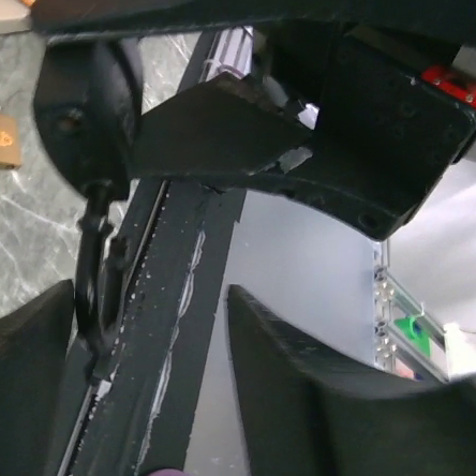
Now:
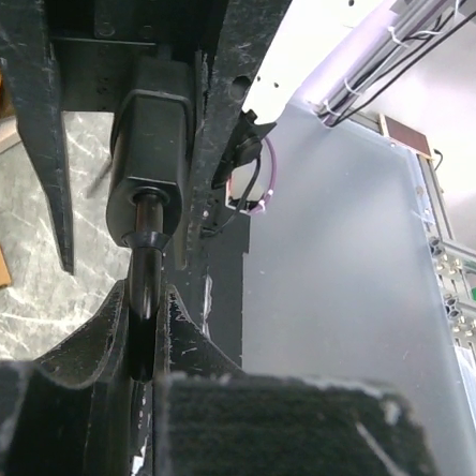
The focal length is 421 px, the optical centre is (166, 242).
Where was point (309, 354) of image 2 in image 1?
hidden
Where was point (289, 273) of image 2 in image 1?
[267, 254]
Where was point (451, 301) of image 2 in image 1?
[381, 323]
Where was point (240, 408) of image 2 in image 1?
on the gripper
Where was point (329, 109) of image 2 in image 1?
hidden
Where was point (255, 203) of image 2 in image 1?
hidden
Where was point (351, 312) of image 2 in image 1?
[307, 306]
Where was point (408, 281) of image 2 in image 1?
[353, 296]
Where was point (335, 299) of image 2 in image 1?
[297, 290]
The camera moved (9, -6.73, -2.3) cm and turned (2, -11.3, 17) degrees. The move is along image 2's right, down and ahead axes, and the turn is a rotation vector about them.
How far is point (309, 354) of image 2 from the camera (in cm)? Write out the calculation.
Match in image 1: hidden, so can't triangulate
Depth by eye: about 54.4 cm
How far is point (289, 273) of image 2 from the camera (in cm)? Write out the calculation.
Match in image 1: (267, 254)
Lens distortion: small
Without the rotation = (267, 254) rotated by (-2, 11.3, -17) degrees = (361, 225)
Parallax in x = 361 - 289 = 72 px
Pixels from centre = 361 - 166 = 195 px
Depth = (focal length * move right - pixels from centre * move ahead) / parallax = (421 * 9 - 195 * (-2.3)) / 72 = (3789 - (-448.5)) / 72 = 4237.5 / 72 = 58.9 cm
